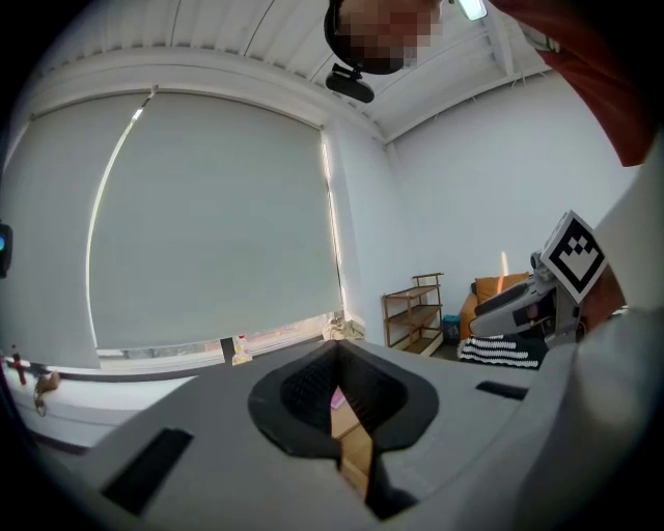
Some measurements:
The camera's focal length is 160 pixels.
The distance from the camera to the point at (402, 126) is 1.7 m.
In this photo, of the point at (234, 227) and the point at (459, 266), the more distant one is the point at (459, 266).
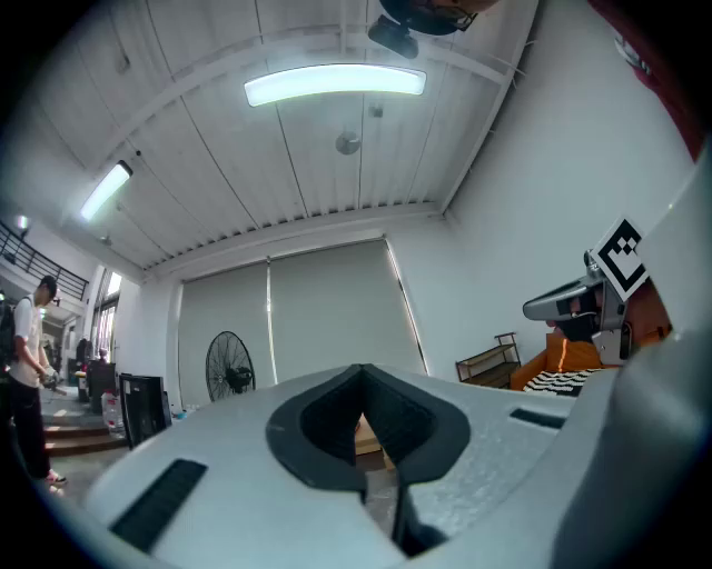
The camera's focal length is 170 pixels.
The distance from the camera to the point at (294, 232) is 2.1 m.
